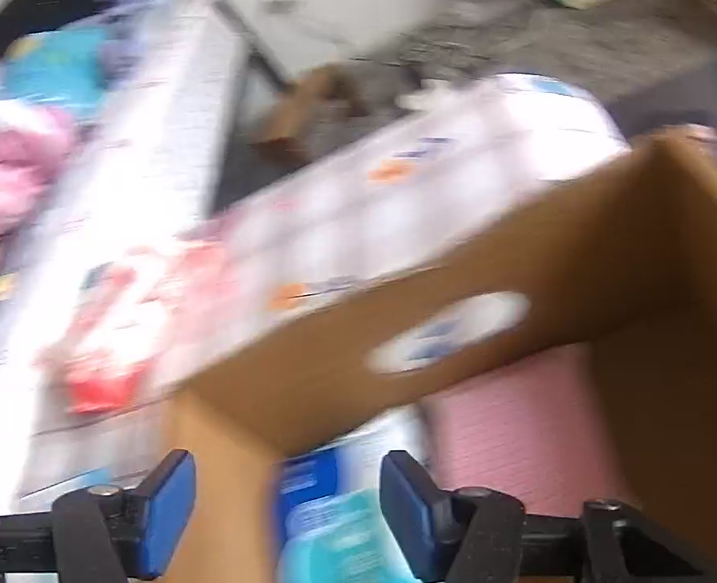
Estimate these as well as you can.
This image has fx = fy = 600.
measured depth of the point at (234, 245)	576 millimeters
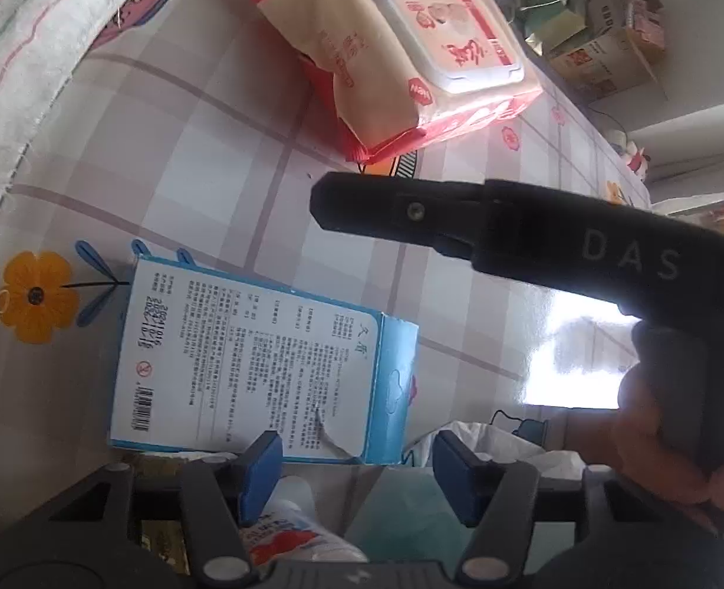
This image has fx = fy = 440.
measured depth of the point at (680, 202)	1386 millimeters
